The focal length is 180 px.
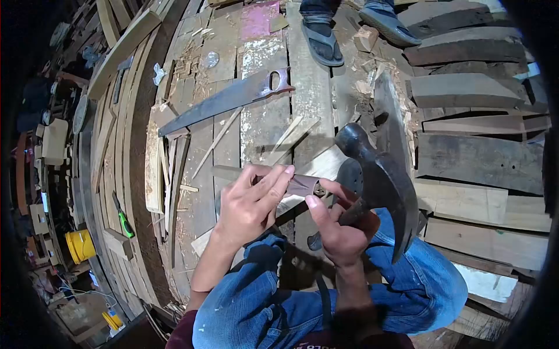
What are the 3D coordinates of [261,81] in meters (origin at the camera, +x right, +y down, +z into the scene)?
(-0.077, -0.316, 0.560)

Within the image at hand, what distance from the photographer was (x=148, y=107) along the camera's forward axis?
60.4cm

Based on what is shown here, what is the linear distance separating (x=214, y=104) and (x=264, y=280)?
0.587 metres

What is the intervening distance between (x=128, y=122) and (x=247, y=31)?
657 millimetres

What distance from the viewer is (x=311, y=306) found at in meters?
0.338

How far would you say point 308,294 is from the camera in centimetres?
41.2

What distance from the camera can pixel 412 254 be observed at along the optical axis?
0.886ft

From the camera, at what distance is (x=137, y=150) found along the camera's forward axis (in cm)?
57.7

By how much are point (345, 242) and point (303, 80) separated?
0.560 m

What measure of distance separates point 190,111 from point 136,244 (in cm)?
62.6

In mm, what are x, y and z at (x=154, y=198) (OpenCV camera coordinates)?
(-544, 106, 605)

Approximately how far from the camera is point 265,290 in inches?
9.98

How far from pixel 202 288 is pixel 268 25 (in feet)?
3.026

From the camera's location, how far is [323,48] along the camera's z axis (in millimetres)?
512

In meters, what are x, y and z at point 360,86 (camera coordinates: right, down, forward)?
(0.271, -0.305, 0.533)

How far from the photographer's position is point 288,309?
0.283 meters

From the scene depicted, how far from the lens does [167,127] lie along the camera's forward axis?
596 millimetres
